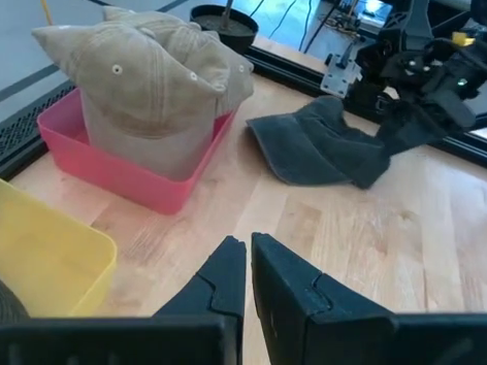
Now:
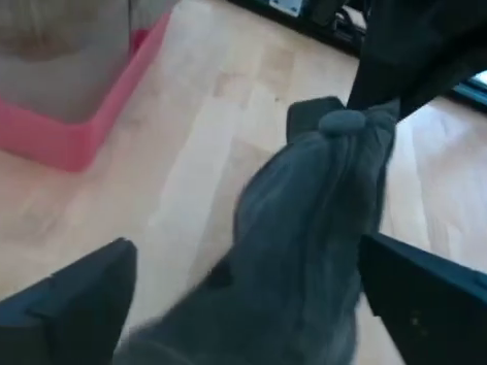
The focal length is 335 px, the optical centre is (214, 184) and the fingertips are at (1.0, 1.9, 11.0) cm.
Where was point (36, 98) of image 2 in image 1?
[152, 162]
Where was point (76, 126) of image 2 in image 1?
[180, 182]
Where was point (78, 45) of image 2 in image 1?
[183, 129]
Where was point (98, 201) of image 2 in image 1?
[186, 237]
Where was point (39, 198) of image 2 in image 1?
[146, 232]
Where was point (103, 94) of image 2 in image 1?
[198, 161]
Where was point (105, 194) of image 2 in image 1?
[191, 232]
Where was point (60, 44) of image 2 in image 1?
[173, 129]
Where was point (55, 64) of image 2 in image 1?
[167, 141]
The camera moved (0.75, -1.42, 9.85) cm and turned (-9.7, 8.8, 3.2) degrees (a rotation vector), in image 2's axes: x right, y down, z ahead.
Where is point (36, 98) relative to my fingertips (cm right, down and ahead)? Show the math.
In image 1: (152, 162)
Lens distortion: small
With the camera's turn undone = (152, 162) rotated by (9.7, -8.8, -3.2) degrees = (91, 107)
Disparity in x = 91 - 36 = 55 px
Pixels from centre = 91 - 214 = -123 px
Depth = (focal length · move right - pixels from centre · move ahead) / disparity = (335 · 0.75 - (-123) · 9.85) / 55 = (251.25 - (-1211.55)) / 55 = 1462.8 / 55 = 26.6 cm
Right of the camera = (x - centre x) · depth / focal length = (36 - 214) · 26.6 / 335 = -14.1 cm
Down from the camera = (y - centre y) · depth / focal length = (98 - 184) · 26.6 / 335 = -6.8 cm
Offset = (right, down, depth) - fingertips = (-14.1, -6.8, 26.6) - (1.0, 1.9, 11.0) = (-15.1, -8.7, 15.6) cm
Between the fingers? no
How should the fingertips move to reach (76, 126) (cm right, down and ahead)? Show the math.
In image 1: (180, 182)
Lens distortion: small
With the camera's turn undone = (180, 182) rotated by (9.7, -8.8, -3.2) degrees = (124, 127)
Disparity in x = 124 - 76 = 48 px
Pixels from centre = 124 - 214 = -90 px
Depth = (focal length · move right - pixels from centre · move ahead) / disparity = (335 · 0.75 - (-90) · 9.85) / 48 = (251.25 - (-886.5)) / 48 = 1137.75 / 48 = 23.7 cm
Right of the camera = (x - centre x) · depth / focal length = (76 - 214) · 23.7 / 335 = -9.8 cm
Down from the camera = (y - centre y) · depth / focal length = (126 - 184) · 23.7 / 335 = -4.1 cm
Offset = (right, down, depth) - fingertips = (-9.8, -4.1, 23.7) - (1.0, 1.9, 11.0) = (-10.8, -6.0, 12.7) cm
Between the fingers? no
